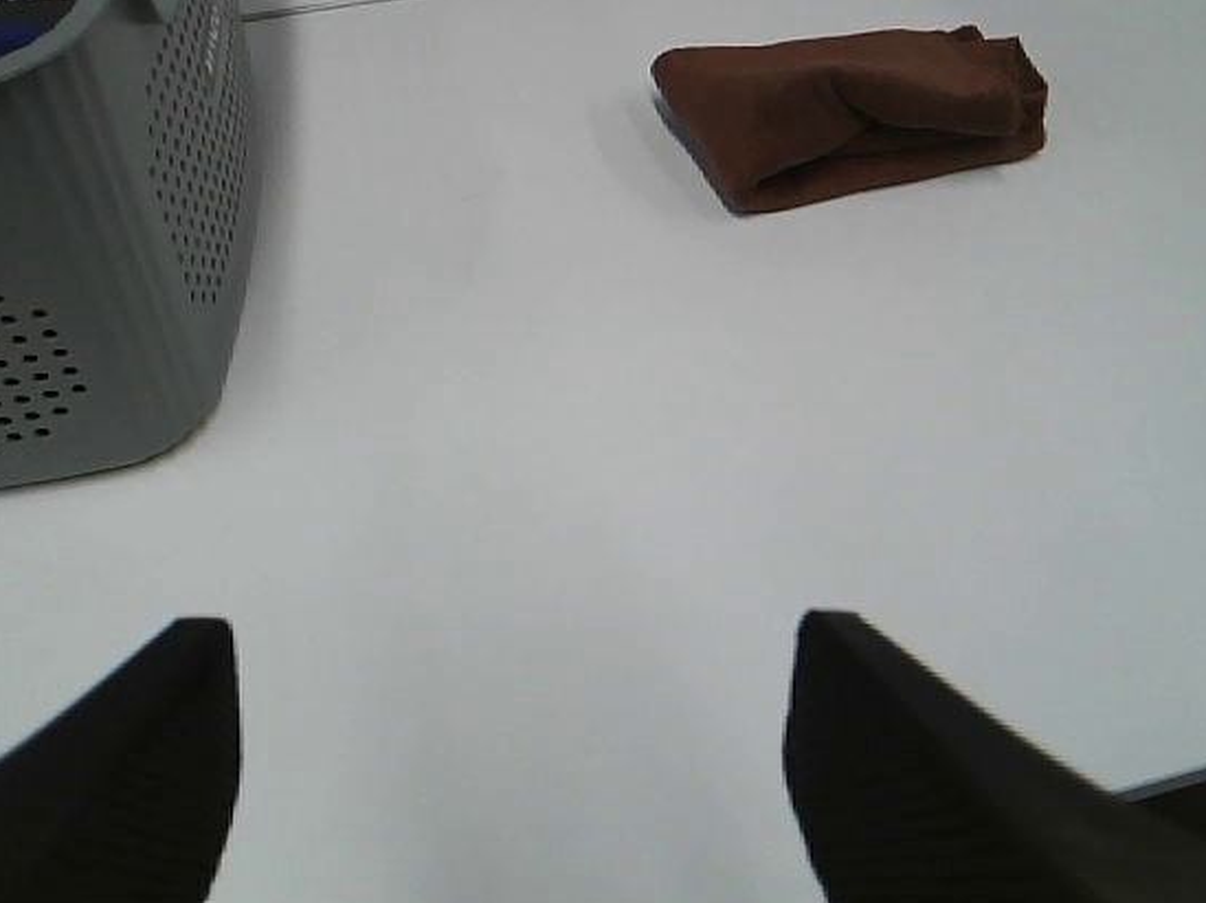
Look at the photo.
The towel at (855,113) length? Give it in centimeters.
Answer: Roughly 18.8 centimeters
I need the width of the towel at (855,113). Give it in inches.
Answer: Roughly 3.3 inches
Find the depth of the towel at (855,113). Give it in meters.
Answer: Roughly 0.538 meters
